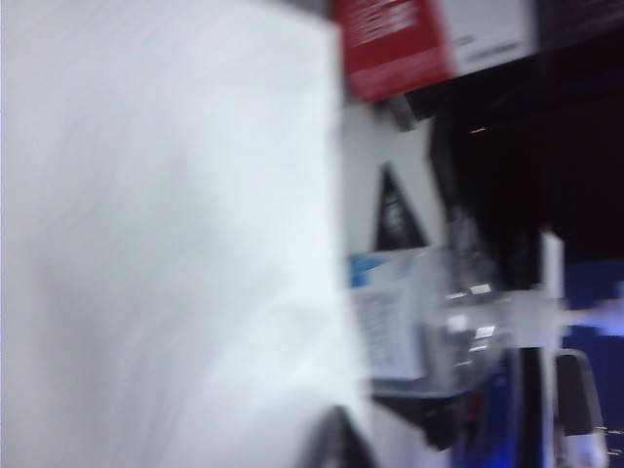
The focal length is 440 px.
Operator: Give me the depth of the point at <21, 378>.
Robot: 4.4 in
Operator: Give me the depth of the point at <471, 395>.
Robot: 23.2 in
Operator: Give me the depth of the point at <449, 229>.
Robot: 26.1 in
Operator: Give me the depth of the point at <405, 348>.
Robot: 9.1 in
Operator: Give me the depth of the point at <526, 188>.
Robot: 25.8 in
Operator: Give me the depth of the point at <109, 138>.
Robot: 5.5 in
Operator: Determine whether the point at <512, 343> is located at a distance greater than 15 in from the camera. Yes or no?
Robot: no
